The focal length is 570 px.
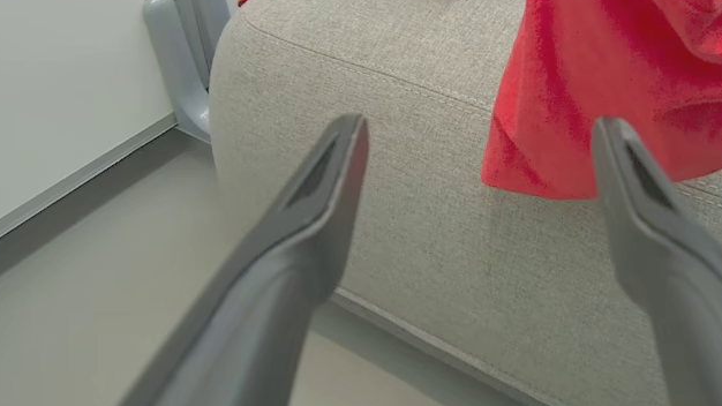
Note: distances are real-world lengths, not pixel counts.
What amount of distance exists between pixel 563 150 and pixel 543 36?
50 mm

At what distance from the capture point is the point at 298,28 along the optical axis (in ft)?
1.410

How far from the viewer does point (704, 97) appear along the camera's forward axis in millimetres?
182

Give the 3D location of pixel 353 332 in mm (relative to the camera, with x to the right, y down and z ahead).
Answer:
(-4, 137, 626)

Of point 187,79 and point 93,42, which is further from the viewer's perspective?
point 187,79

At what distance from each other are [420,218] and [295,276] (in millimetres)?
314

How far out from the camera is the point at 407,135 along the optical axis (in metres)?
0.377

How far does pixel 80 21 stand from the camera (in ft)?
2.118

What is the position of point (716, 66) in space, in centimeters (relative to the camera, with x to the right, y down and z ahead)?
(12.7, -4.8, 17.7)

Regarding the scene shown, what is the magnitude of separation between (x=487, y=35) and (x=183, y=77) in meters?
0.505

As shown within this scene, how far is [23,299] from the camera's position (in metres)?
0.688

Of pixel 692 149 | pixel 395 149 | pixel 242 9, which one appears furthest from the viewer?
pixel 242 9

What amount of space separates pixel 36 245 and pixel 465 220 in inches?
22.89

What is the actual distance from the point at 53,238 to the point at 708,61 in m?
0.756

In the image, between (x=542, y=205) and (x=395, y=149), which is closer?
(x=542, y=205)

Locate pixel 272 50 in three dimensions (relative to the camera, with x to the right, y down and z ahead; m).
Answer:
(-0.065, -0.117, 0.437)

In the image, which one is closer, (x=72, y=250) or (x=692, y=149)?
(x=692, y=149)

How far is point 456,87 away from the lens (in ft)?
1.185

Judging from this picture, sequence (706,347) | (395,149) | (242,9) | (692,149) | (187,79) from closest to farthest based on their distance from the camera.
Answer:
(706,347) → (692,149) → (395,149) → (242,9) → (187,79)

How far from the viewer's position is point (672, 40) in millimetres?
178

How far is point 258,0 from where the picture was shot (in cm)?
47.3

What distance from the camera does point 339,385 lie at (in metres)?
0.588

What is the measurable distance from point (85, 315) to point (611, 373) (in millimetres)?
548
